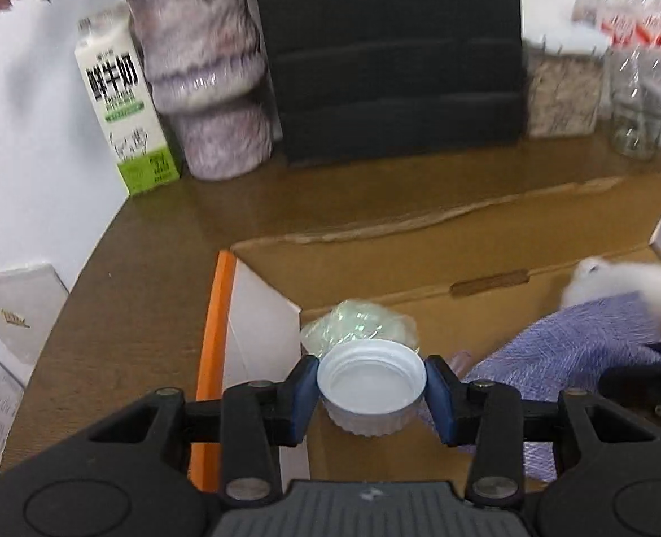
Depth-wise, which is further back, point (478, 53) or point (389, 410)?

point (478, 53)

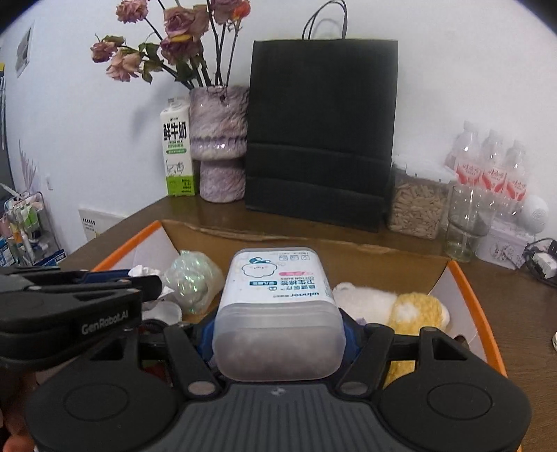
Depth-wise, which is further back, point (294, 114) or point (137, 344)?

point (294, 114)

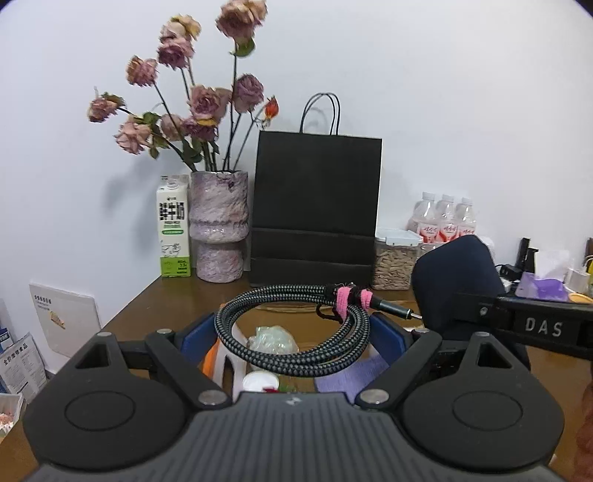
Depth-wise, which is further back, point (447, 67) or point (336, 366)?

point (447, 67)

